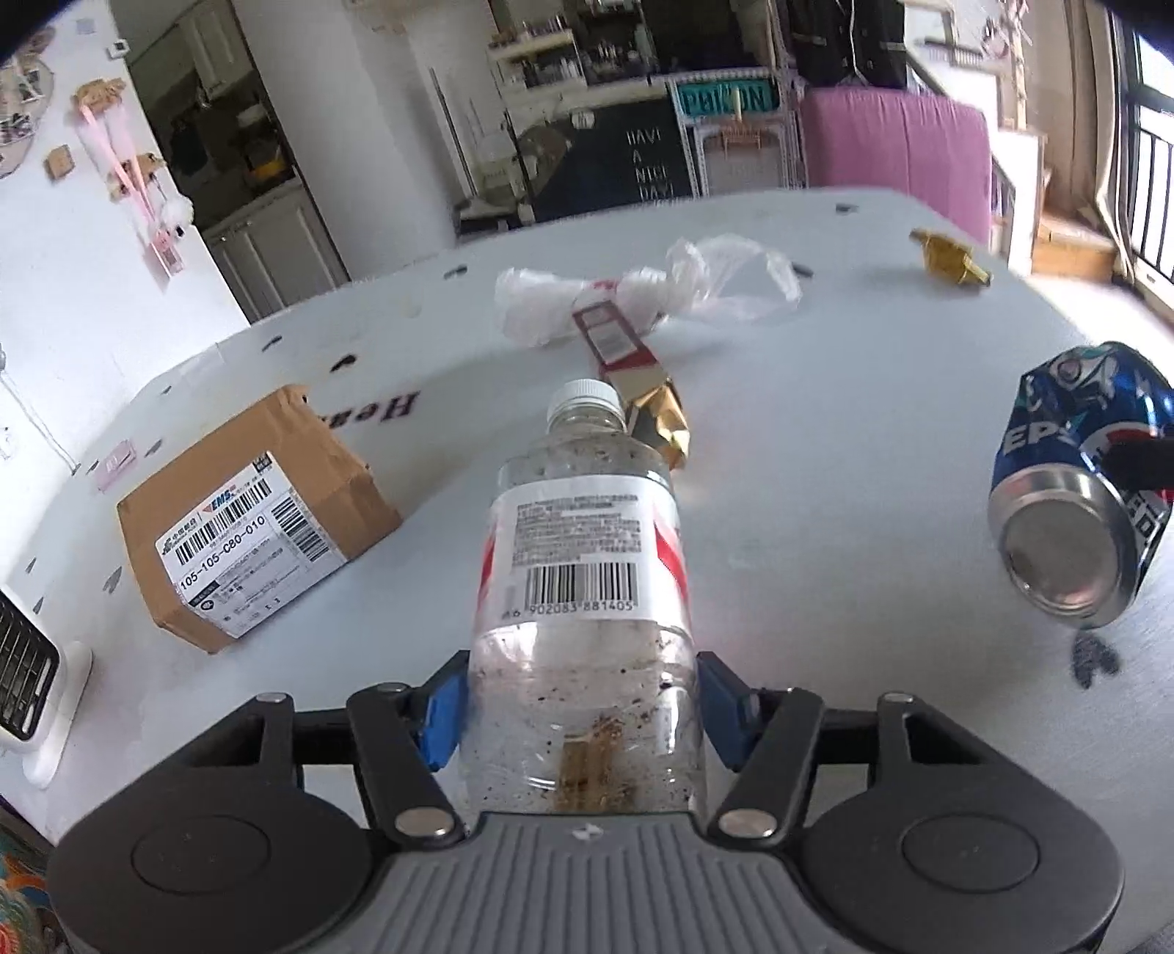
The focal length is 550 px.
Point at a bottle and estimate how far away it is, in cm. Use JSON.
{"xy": [585, 713], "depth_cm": 10.1}
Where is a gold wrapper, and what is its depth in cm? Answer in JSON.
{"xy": [646, 389], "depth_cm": 21.5}
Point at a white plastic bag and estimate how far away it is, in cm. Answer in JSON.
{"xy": [536, 303], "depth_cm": 32.1}
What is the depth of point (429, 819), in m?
0.061
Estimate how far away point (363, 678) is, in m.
0.211
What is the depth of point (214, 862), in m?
0.047
